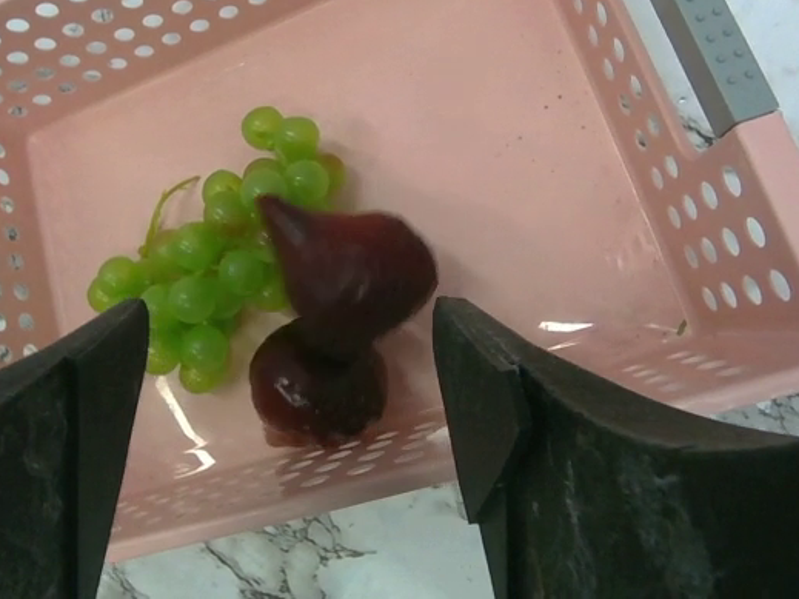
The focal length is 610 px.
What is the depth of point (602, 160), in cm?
23.9
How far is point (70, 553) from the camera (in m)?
0.098
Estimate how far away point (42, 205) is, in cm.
31.1
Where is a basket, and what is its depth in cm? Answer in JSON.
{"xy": [427, 6], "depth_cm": 26.9}
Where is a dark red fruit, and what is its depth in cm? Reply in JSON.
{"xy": [313, 399], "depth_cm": 21.2}
